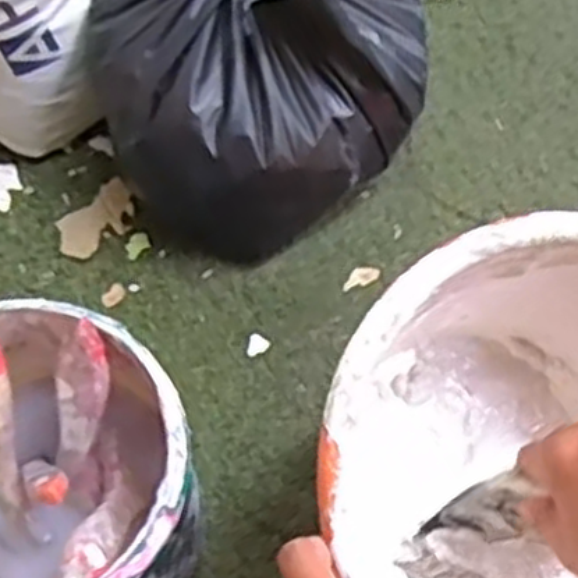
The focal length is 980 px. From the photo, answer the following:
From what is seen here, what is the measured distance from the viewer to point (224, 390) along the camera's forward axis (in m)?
0.661

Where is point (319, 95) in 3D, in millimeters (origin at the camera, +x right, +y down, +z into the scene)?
(21, -122, 641)

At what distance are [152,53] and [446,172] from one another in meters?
0.231

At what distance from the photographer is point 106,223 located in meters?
0.718

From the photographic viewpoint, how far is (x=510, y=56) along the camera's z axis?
29.96 inches

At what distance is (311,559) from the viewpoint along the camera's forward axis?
1.324ft

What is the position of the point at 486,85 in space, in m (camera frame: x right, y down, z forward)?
(0.152, -0.153, 0.753)

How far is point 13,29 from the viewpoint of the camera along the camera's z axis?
0.632 m

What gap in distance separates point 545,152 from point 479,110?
0.060 meters

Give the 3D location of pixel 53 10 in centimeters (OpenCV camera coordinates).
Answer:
(-14.1, -16.7, 63.8)

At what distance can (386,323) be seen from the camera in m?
0.439

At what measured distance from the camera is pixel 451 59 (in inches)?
30.16

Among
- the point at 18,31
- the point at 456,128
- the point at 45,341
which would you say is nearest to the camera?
the point at 45,341

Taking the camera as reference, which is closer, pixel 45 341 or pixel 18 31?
pixel 45 341

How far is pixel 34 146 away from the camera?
73.8 cm

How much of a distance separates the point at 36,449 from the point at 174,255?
0.195 meters

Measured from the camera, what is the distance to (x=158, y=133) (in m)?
0.627

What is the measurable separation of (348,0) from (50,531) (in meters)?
0.378

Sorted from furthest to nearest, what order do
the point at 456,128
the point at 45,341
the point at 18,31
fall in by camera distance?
the point at 456,128 → the point at 18,31 → the point at 45,341

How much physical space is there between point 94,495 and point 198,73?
26.3 centimetres

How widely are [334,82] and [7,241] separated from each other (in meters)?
0.261

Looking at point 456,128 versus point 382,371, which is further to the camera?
point 456,128
